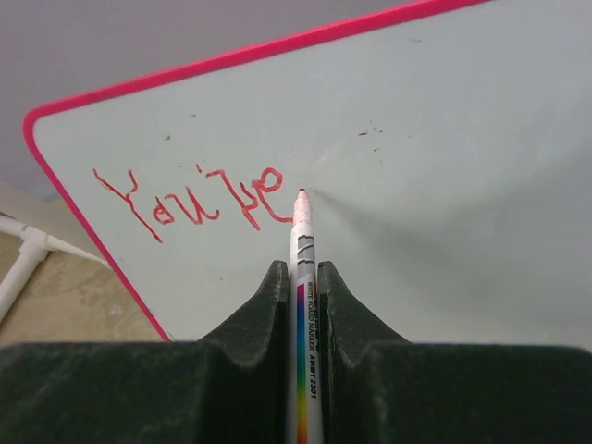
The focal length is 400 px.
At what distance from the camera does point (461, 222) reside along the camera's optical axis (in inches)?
7.34

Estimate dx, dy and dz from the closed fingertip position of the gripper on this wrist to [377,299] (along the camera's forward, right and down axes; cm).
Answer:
(8.3, 4.4, 1.7)

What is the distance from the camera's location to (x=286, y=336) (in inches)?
4.33

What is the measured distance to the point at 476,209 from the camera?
180 mm

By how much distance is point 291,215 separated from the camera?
0.21m

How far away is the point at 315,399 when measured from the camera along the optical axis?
0.313 ft

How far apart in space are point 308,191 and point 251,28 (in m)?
0.43

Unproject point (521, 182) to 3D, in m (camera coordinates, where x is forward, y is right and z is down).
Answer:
(0.167, 0.096, -0.017)

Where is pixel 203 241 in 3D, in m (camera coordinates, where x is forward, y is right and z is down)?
(0.248, -0.057, 0.012)

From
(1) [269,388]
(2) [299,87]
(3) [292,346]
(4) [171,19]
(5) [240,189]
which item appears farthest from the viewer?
(4) [171,19]

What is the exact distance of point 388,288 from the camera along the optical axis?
0.733 ft

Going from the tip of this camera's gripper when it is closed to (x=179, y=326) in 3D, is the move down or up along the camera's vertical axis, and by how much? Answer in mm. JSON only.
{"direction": "down", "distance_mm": 53}

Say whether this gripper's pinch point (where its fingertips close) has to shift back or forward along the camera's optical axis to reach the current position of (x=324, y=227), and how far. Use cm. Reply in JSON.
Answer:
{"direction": "forward", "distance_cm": 6.5}

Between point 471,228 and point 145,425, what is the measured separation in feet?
0.60

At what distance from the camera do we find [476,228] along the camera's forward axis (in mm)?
186

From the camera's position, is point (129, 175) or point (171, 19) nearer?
point (129, 175)

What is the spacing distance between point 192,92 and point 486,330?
200 millimetres

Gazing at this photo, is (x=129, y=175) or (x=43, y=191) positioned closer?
(x=129, y=175)

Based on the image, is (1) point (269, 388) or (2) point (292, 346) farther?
(2) point (292, 346)

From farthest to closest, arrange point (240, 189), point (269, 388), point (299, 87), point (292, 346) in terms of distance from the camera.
point (240, 189) > point (299, 87) > point (292, 346) > point (269, 388)

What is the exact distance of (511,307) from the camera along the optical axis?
0.21 metres

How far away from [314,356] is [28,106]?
2.078ft

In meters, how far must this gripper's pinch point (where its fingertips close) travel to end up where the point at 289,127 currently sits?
0.08

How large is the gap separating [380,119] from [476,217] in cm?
6.4

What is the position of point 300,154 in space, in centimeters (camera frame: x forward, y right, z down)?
(19.2, 0.2, -3.2)

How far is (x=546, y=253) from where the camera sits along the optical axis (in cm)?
18.2

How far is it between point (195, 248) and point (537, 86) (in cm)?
19.9
